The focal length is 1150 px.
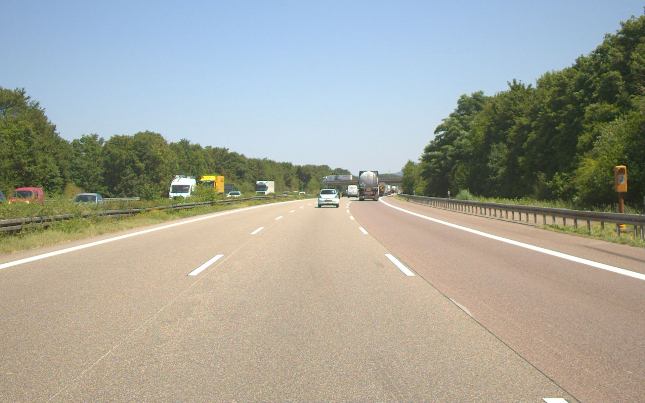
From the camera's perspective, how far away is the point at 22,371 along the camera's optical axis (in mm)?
9416

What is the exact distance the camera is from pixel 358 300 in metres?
15.5

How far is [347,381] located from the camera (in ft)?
30.1

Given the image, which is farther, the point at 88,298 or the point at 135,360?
the point at 88,298

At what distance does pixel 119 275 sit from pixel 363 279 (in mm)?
4178

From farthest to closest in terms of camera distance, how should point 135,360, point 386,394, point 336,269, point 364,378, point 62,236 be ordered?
point 62,236
point 336,269
point 135,360
point 364,378
point 386,394

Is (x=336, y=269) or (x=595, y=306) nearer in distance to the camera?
(x=595, y=306)

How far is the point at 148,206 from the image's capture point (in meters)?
53.2

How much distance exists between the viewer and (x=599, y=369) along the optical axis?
31.8ft

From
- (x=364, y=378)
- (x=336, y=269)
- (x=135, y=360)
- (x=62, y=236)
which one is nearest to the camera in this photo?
(x=364, y=378)

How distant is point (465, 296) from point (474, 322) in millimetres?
3167

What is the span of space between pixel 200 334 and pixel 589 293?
6.98 metres

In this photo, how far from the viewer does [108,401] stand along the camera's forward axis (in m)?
8.18

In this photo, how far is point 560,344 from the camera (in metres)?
11.3

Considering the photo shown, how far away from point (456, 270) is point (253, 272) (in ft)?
12.2

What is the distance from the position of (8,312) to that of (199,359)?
4430 mm

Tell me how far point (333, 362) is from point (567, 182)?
71.3 metres

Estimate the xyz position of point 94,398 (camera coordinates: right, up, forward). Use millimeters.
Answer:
(-1630, -1442, 8317)

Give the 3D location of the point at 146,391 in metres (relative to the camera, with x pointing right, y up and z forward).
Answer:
(-1.31, -1.46, 8.69)

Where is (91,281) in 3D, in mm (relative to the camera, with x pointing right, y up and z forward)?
(-3669, -1343, 18457)

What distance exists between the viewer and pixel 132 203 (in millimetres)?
49706

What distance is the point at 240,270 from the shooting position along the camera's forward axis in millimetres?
20788

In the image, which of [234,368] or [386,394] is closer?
[386,394]
